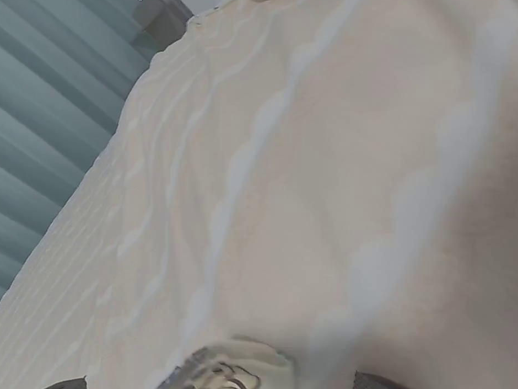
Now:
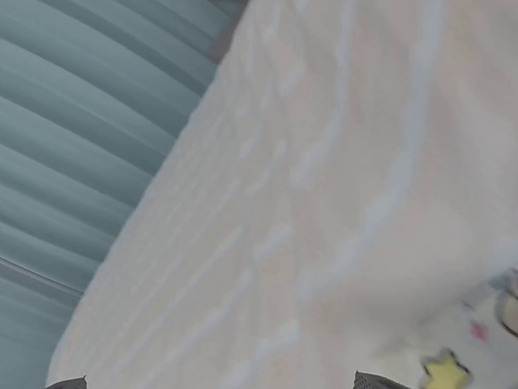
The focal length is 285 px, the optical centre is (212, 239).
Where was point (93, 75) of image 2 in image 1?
[14, 106]
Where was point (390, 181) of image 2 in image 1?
[157, 270]
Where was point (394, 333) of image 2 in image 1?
[140, 370]
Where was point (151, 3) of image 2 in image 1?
[78, 42]
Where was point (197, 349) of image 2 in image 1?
[60, 374]
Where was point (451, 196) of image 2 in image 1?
[173, 289]
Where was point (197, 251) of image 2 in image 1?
[71, 294]
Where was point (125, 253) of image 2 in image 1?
[26, 284]
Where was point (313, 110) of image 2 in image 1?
[138, 202]
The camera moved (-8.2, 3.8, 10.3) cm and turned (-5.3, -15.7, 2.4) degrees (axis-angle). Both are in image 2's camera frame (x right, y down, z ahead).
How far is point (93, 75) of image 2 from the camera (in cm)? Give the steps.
In image 1: (14, 106)
Lens distortion: too large to triangulate
Depth by eye ≈ 101.5 cm
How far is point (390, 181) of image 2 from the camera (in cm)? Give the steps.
In image 1: (157, 270)
Lens distortion: too large to triangulate
Depth by eye ≈ 14.8 cm
